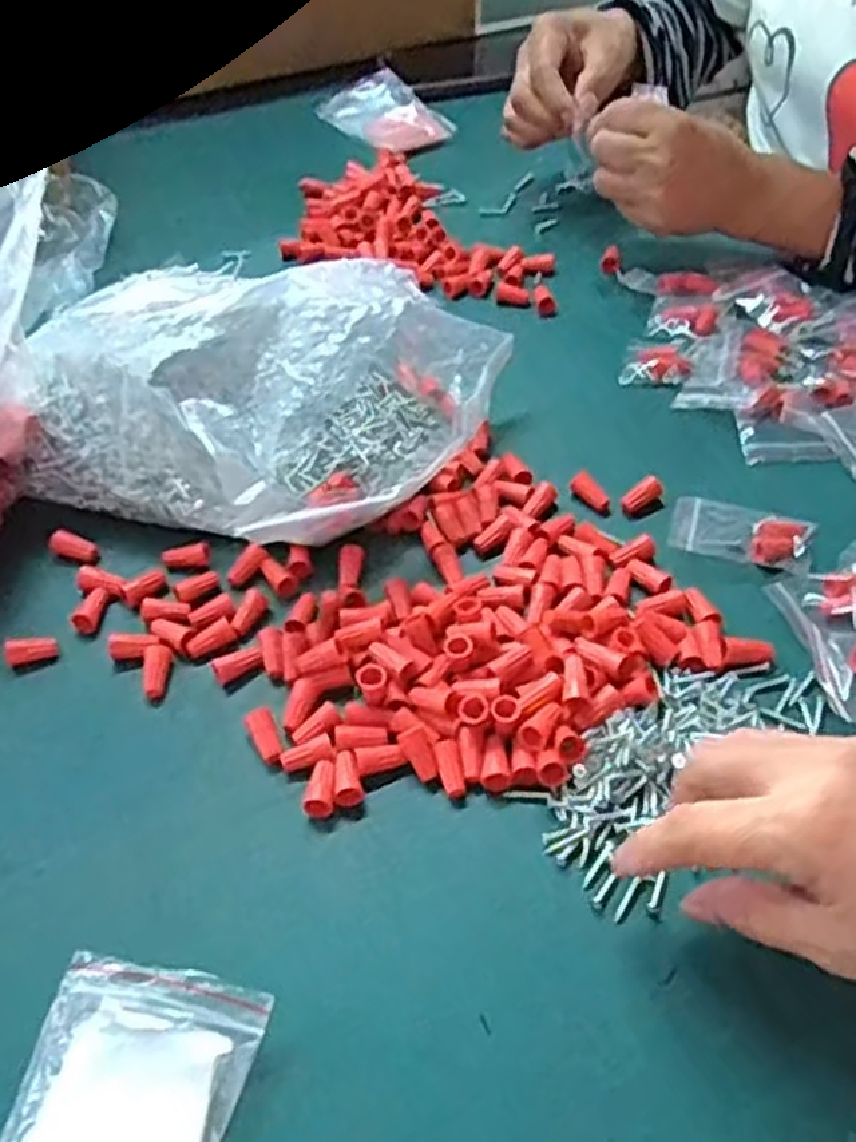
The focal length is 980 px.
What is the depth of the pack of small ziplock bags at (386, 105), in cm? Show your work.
Opposite edges: (316, 109), (456, 131)
True span ~ 11.3 cm
Span in pixels = sqrt((456 - 316)**2 + (131 - 109)**2) = 142 px
Depth = focal length * true span / span in pixels = 980 * 11.3 / 142 = 78.0 cm
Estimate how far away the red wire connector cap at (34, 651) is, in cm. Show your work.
Opposite edges: (3, 656), (59, 650)
True span ~ 2.5 cm
Span in pixels = sqrt((59 - 3)**2 + (656 - 650)**2) = 56 px
Depth = focal length * true span / span in pixels = 980 * 2.5 / 56 = 43.8 cm
